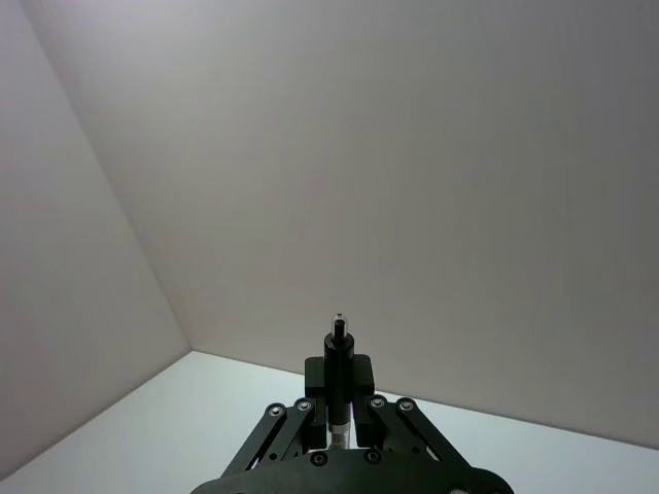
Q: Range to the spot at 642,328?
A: 0.347 meters
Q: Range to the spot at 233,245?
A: 0.624 meters
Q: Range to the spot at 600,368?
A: 0.384 meters
